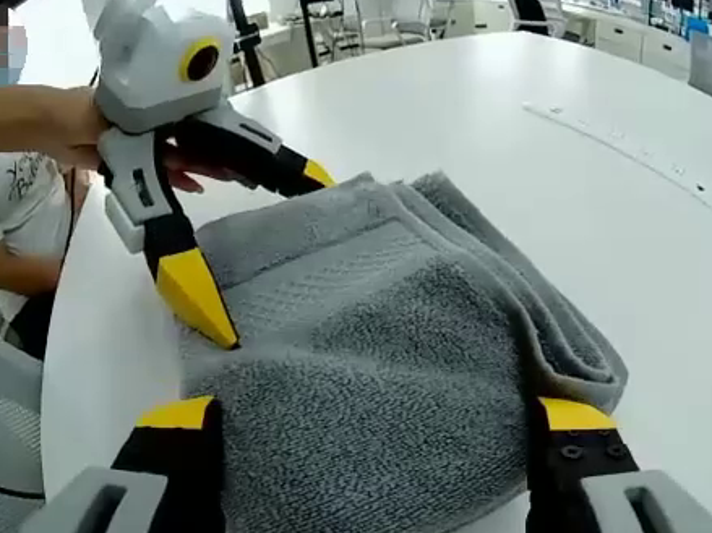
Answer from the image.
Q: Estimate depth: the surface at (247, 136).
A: Its depth is about 21.6 centimetres.
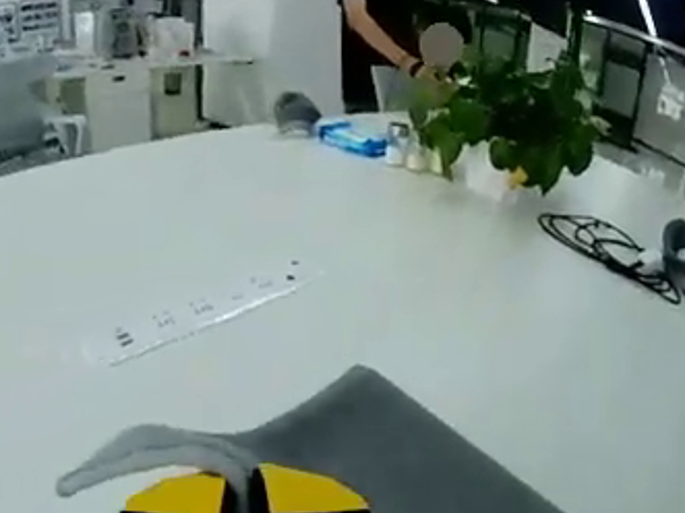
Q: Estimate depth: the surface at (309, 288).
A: Its depth is about 47.5 centimetres.
